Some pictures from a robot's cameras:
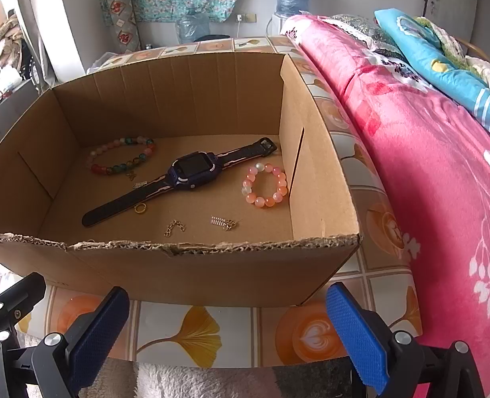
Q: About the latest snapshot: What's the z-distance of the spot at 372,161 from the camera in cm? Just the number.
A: 32.4
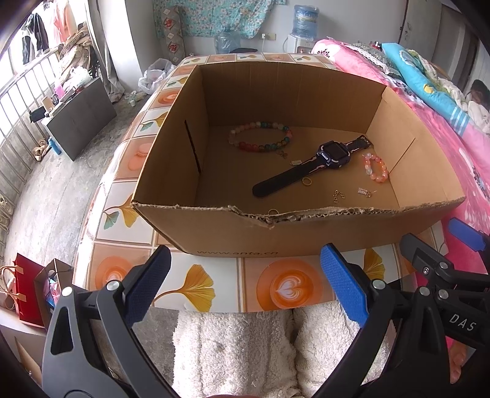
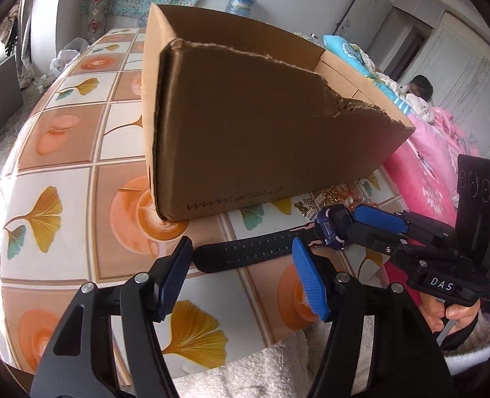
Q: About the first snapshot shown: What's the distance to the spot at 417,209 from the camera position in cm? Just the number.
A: 23.7
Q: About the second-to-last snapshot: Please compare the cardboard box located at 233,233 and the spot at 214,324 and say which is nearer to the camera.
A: cardboard box located at 233,233
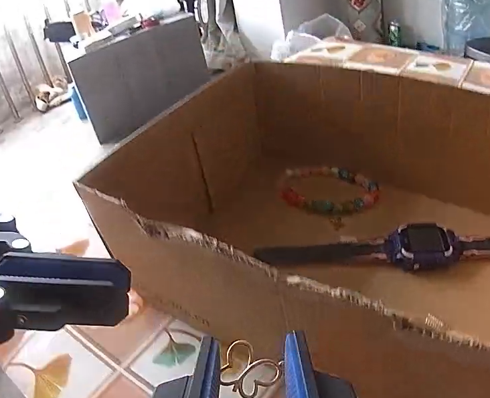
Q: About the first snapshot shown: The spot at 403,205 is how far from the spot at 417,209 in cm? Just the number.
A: 2.3
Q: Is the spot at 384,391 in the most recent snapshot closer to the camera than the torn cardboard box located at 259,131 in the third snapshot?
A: No
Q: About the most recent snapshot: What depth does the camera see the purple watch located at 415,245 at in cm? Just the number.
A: 30.8
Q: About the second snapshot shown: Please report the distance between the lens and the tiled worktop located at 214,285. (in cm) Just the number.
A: 17.5
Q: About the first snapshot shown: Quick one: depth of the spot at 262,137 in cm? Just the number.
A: 29.6
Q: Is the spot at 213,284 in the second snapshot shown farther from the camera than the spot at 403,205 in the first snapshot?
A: No
